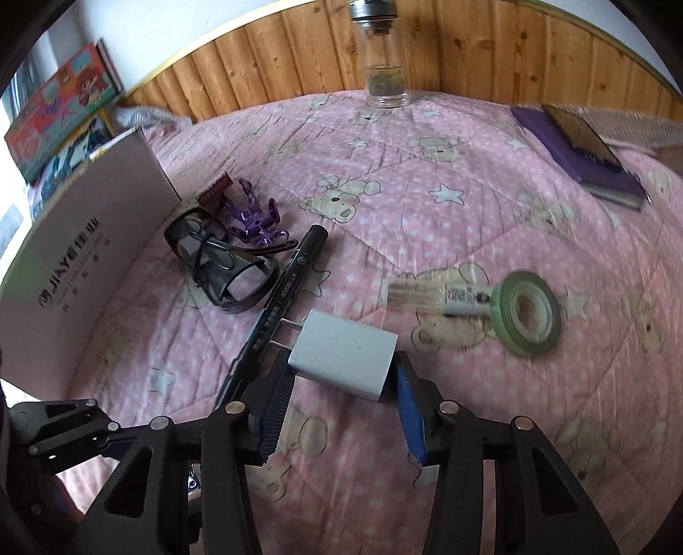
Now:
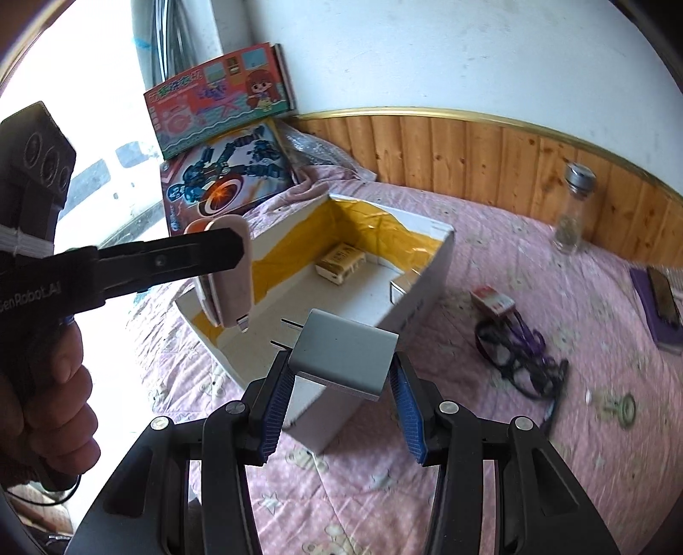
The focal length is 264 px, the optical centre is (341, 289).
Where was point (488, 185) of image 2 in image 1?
[287, 77]
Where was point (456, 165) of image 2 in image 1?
[250, 71]
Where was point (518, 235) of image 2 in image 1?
[314, 110]
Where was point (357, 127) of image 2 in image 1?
[165, 81]
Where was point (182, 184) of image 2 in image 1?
[41, 201]
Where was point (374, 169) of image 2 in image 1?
[189, 113]
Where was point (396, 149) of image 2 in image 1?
[198, 85]
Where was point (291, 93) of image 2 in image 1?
[116, 77]
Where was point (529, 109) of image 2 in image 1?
out of view
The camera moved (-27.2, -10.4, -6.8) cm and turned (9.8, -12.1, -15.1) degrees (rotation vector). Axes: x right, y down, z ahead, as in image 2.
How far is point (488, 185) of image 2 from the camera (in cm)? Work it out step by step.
In image 1: (287, 77)
Lens distortion: too large to triangulate
Depth ≈ 53.5 cm
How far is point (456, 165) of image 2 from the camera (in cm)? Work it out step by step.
In image 1: (250, 71)
Lens distortion: too large to triangulate
Depth ≈ 56.1 cm
